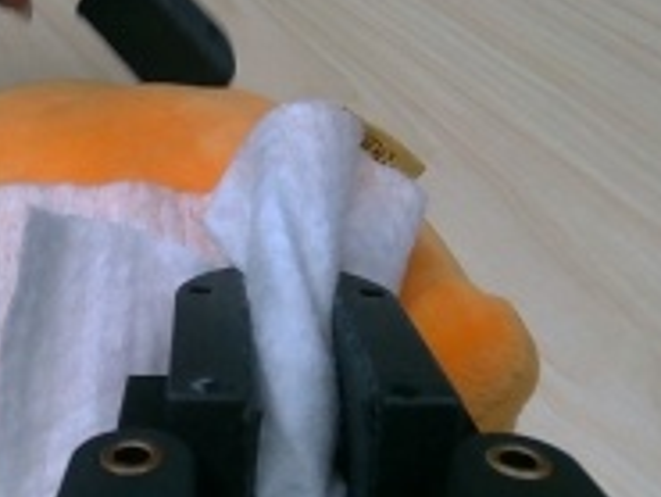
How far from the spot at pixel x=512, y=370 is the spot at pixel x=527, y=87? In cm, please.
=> 18.6cm
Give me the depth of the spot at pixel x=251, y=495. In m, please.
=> 0.077m
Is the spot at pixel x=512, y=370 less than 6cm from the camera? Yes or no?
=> no
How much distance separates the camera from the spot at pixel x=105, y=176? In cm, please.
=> 10.8cm
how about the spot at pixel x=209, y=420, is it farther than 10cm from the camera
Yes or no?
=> no
